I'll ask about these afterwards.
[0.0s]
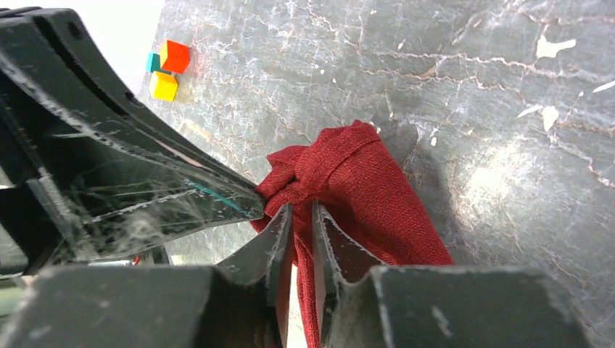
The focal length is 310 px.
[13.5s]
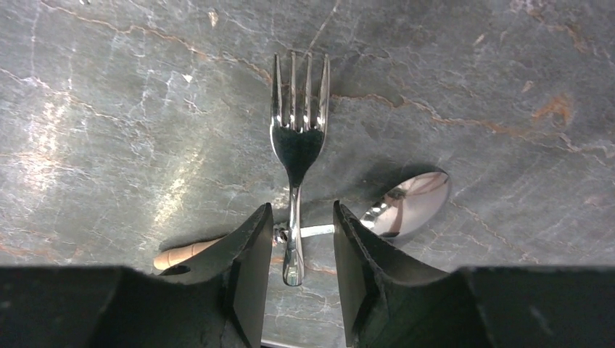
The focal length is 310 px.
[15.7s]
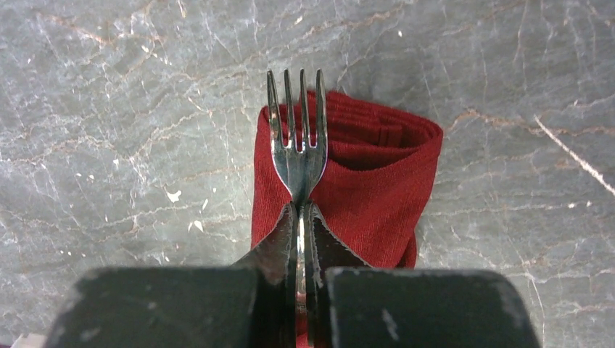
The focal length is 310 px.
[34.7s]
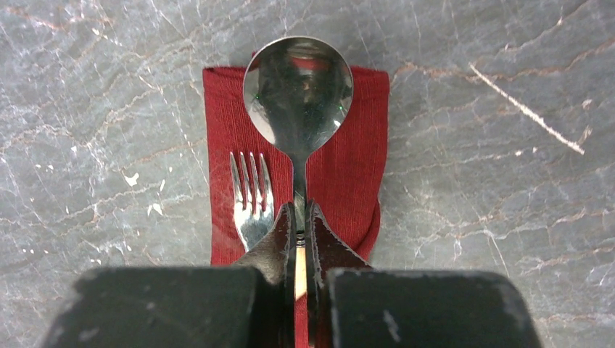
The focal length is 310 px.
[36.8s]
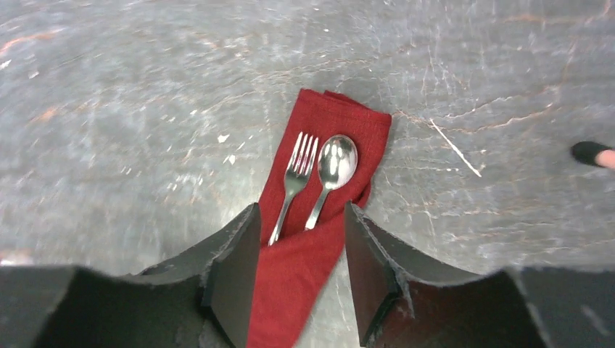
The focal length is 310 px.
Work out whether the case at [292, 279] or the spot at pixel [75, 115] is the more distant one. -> the spot at pixel [75, 115]
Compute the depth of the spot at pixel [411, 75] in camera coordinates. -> around 30.3 centimetres
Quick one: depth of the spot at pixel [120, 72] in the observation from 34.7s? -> around 18.9 centimetres
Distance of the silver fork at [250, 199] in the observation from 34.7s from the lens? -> around 17.3 centimetres
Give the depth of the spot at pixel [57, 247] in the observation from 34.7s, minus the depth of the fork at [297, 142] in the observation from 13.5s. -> 10.3 centimetres
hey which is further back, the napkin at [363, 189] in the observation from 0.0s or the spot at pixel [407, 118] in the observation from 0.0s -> the spot at pixel [407, 118] in the observation from 0.0s
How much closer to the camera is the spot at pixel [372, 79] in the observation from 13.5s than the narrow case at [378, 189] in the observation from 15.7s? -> 3.8 centimetres
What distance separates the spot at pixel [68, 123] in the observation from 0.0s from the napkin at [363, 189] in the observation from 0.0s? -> around 11.1 centimetres
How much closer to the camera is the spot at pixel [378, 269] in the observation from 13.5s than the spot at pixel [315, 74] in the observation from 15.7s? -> 9.1 centimetres
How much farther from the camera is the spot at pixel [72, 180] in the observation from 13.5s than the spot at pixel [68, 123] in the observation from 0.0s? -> 3.7 centimetres
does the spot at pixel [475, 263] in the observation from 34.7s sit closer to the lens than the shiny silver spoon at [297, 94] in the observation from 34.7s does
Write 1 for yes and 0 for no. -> 0
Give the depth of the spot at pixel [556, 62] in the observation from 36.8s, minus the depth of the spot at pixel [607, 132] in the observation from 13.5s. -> 13.7 centimetres
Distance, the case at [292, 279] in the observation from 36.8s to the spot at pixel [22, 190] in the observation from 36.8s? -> around 35.0 centimetres
